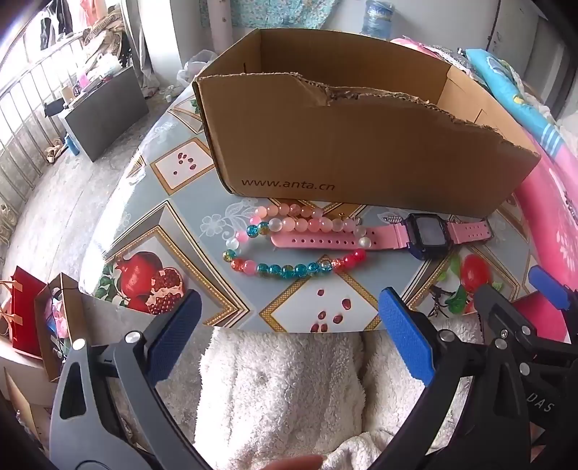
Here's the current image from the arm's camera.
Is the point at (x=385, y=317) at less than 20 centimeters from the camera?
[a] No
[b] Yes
[b]
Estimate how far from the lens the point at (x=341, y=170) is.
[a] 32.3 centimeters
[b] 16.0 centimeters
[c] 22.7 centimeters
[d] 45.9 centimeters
[b]
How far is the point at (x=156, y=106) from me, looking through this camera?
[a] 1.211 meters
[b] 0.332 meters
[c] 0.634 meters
[a]
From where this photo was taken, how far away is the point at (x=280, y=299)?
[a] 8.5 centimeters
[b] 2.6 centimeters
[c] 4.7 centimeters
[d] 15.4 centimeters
[d]
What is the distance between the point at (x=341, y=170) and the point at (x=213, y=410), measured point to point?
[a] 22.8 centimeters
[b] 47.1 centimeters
[a]
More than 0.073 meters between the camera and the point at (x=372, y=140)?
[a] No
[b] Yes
[b]
